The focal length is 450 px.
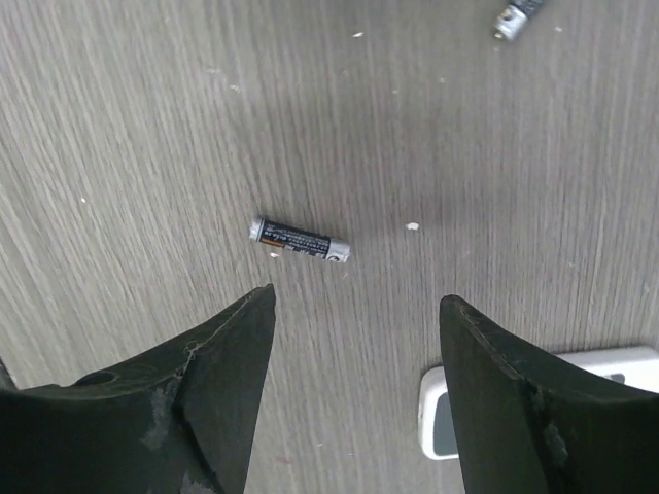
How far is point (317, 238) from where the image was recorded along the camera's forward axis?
19.0 cm

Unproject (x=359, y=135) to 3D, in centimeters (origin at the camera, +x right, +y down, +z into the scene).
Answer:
(1.2, -4.5, 17.8)

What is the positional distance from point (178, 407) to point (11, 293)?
16.5 centimetres

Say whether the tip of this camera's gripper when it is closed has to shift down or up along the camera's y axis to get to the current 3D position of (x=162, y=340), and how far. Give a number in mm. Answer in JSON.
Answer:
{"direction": "down", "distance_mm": 26}

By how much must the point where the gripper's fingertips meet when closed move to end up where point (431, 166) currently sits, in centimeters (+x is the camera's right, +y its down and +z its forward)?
(3.4, -5.1, 3.5)

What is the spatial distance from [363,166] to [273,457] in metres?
0.17

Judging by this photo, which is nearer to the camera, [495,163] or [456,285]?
[495,163]

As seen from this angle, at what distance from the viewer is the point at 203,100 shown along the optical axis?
170 mm

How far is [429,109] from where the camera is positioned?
0.574 feet

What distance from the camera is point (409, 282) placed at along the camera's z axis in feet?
0.68

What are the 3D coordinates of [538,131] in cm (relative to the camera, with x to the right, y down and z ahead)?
(8.8, -4.9, 18.1)

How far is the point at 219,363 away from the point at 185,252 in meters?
0.11

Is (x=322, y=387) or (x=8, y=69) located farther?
(x=322, y=387)

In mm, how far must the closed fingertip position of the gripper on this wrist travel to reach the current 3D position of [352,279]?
55

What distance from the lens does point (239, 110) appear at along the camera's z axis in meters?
0.17

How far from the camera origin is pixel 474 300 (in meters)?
0.21

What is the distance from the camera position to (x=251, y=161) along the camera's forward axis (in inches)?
7.08

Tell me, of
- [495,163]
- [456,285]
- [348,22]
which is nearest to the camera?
[348,22]

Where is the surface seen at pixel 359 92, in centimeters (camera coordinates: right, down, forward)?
(1.2, -6.0, 17.1)

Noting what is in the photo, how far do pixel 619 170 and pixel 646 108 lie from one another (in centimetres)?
2.7

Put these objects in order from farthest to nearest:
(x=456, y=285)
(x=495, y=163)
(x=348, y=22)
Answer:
(x=456, y=285) > (x=495, y=163) > (x=348, y=22)

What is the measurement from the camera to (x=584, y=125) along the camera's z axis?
7.11 inches

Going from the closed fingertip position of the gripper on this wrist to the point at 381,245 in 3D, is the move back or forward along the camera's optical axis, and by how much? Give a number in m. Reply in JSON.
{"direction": "forward", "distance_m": 0.049}

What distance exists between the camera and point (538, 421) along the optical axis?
6.2 cm

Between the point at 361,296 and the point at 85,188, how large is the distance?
0.402 ft

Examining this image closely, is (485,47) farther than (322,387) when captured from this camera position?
No

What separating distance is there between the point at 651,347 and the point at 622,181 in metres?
0.10
